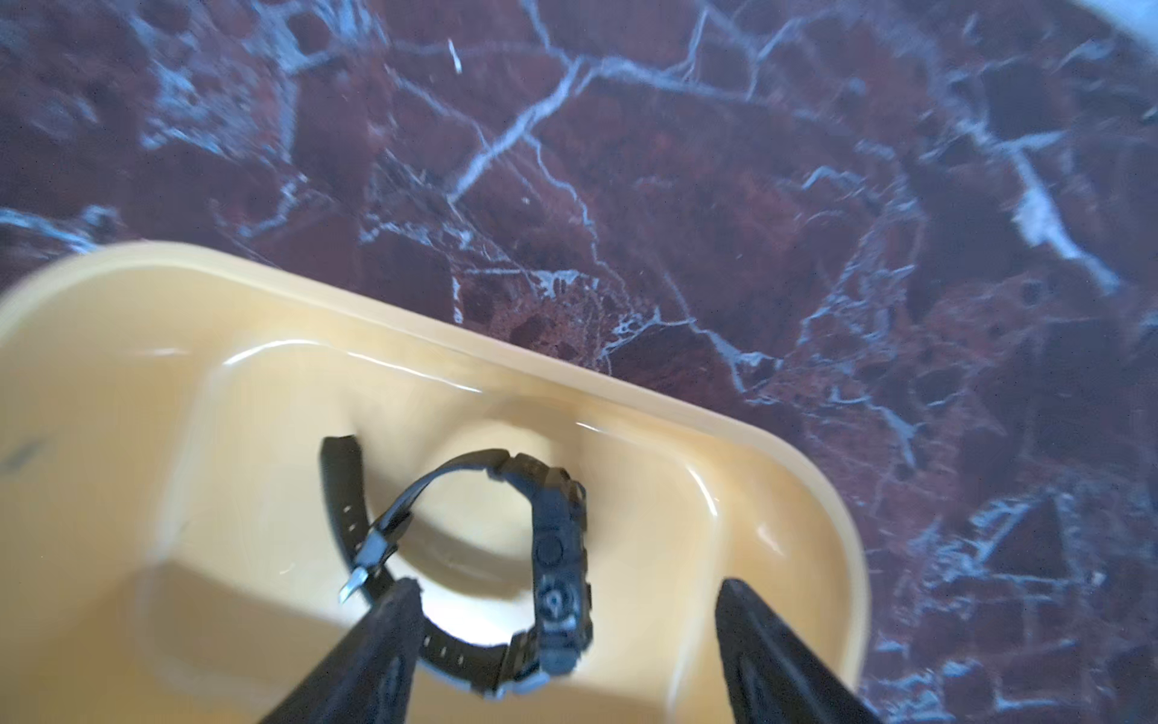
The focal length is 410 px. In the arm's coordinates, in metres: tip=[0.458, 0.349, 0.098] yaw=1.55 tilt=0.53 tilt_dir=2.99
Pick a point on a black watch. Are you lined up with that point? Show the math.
Black watch: pixel (554, 552)
Where the gripper would land: (561, 552)
Offset right in the picture ~ -0.002 m
Offset up in the picture ~ 0.000 m
Picture right, in the arm's axes = (cos(yaw), sin(yaw)) = (cos(1.55), sin(1.55)) = (0.021, 1.000)
Picture up, in the arm's axes = (-sin(yaw), cos(yaw)) = (-1.000, 0.021)
Move = offset right * picture right + offset up * picture up = -0.002 * (0.021, 1.000) + 0.000 * (-1.000, 0.021) = (0.000, -0.002) m
New position = tip + move = (0.458, 0.349) + (0.000, -0.002) = (0.458, 0.347) m
Length of the move = sqrt(0.000**2 + (-0.002)**2) = 0.002 m
Lined up (within 0.02 m)? 0.002 < 0.02, so yes
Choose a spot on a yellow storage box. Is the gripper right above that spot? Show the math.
Yellow storage box: pixel (189, 390)
Where the gripper would land: (561, 552)
Offset right in the picture ~ -0.137 m
Offset up in the picture ~ 0.044 m
Picture right, in the arm's axes = (cos(yaw), sin(yaw)) = (cos(1.55), sin(1.55)) = (0.021, 1.000)
Picture up, in the arm's axes = (-sin(yaw), cos(yaw)) = (-1.000, 0.021)
Move = offset right * picture right + offset up * picture up = -0.137 * (0.021, 1.000) + 0.044 * (-1.000, 0.021) = (-0.047, -0.136) m
New position = tip + move = (0.458, 0.349) + (-0.047, -0.136) = (0.411, 0.213) m
Length of the move = sqrt((-0.047)**2 + (-0.136)**2) = 0.144 m
Lined up (within 0.02 m)? 0.144 >= 0.02, so no
